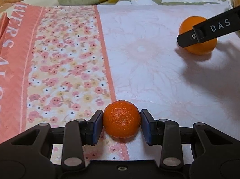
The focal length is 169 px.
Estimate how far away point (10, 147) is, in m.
0.06
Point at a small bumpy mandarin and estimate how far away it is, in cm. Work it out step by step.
Location: (121, 119)
Edges: (121, 100), (121, 139)
Span in the image = 139 - 100 = 39 px
Physical span ≈ 3.5 cm
Distance from the camera = focal length · physical span / span in the image = 169 · 3.5 / 39 = 15.2 cm
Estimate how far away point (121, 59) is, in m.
0.22
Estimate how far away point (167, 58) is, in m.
0.23
